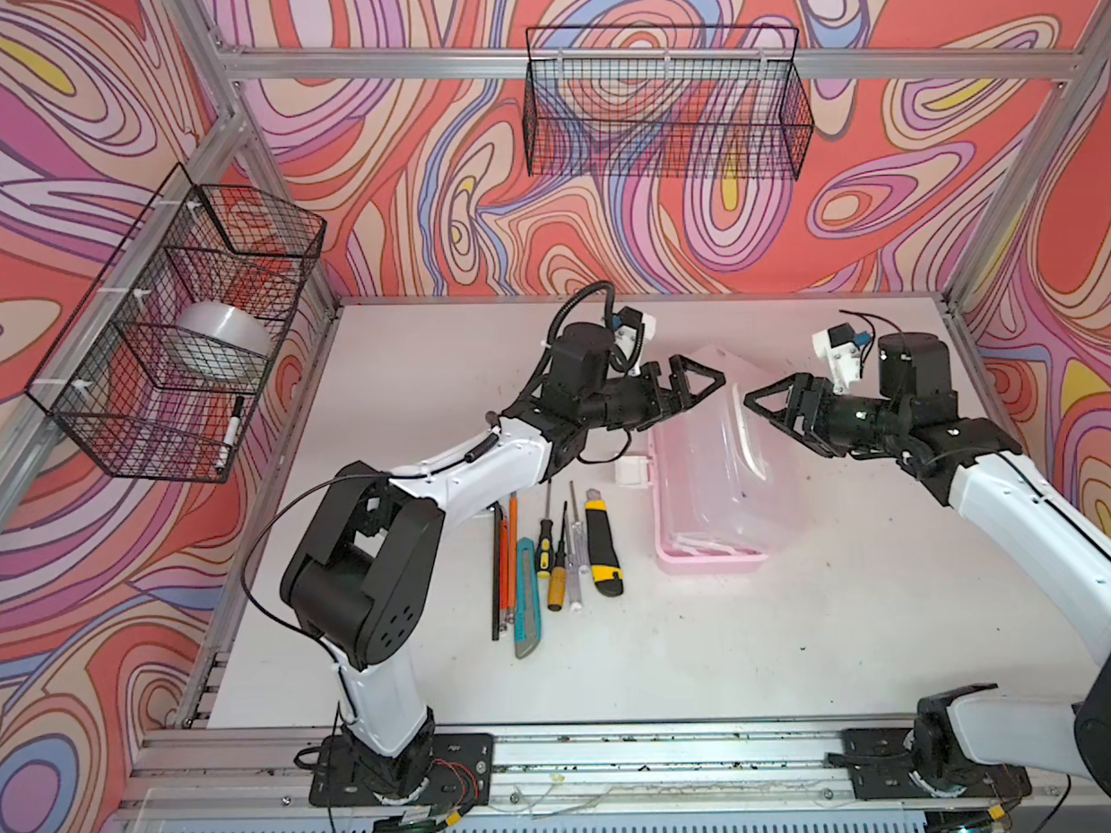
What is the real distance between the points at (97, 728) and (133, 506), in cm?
23.3
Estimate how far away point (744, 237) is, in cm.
119.4
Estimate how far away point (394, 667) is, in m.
0.57
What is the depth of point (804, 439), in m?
0.75
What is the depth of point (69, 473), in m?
0.68
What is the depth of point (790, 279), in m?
1.27
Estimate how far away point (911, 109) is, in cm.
101.1
